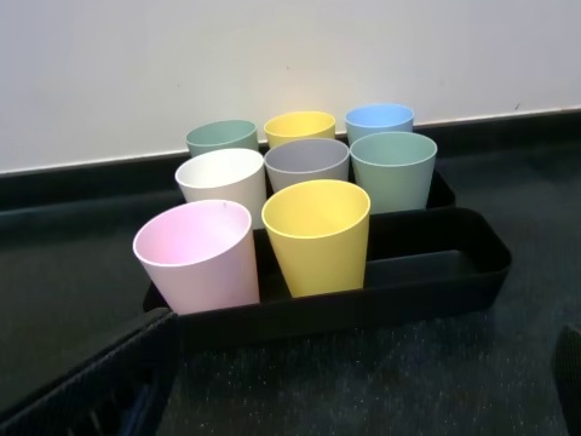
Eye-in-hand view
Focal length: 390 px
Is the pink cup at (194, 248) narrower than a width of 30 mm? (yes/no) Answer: no
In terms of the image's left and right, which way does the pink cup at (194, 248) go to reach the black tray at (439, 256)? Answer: right
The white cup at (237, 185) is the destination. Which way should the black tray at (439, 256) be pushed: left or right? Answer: left
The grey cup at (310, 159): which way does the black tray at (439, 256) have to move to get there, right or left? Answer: left
